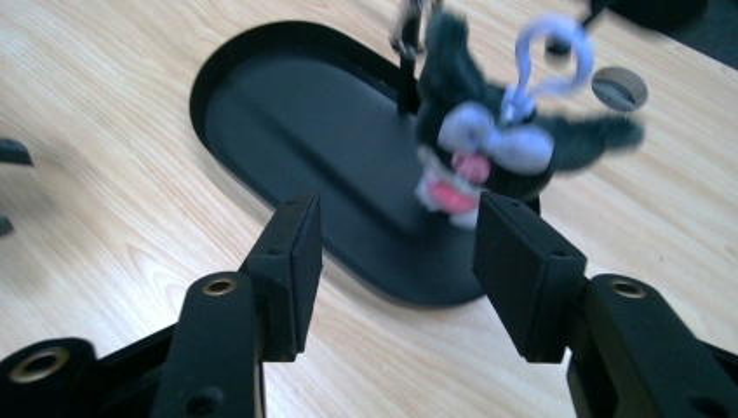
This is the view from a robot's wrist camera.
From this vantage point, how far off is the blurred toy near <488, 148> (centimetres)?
about 19.0 centimetres
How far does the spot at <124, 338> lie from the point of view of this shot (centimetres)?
about 26.5 centimetres
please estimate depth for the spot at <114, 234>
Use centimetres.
about 29.3 centimetres
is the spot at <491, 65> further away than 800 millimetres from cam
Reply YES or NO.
NO
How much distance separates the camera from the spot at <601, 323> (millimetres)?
about 62 millimetres
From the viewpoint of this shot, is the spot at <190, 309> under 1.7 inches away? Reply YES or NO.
NO
